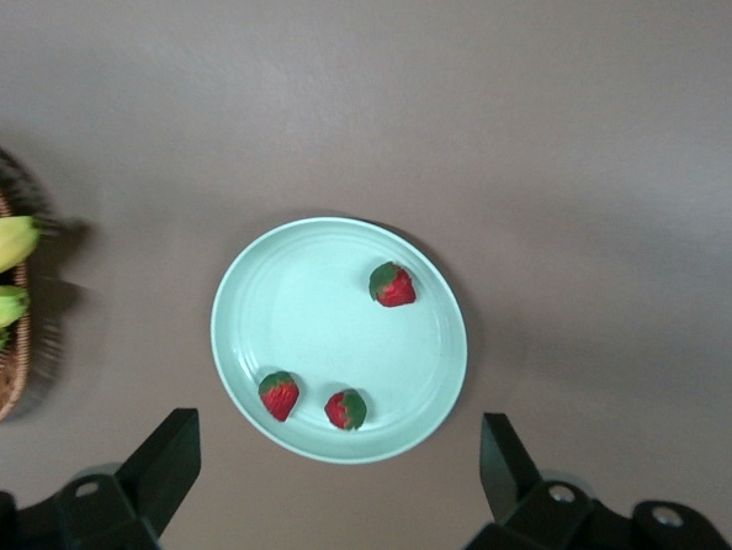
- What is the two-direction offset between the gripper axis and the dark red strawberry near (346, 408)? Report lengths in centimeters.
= left: 0.9 and down: 7.3
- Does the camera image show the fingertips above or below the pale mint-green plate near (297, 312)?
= Below.
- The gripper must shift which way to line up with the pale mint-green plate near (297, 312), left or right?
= left
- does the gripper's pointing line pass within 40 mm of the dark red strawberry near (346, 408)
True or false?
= False.
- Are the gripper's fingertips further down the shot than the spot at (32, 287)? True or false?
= True.
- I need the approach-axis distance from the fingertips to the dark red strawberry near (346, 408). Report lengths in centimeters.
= 20.4
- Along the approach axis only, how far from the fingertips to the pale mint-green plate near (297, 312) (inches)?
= 8.7
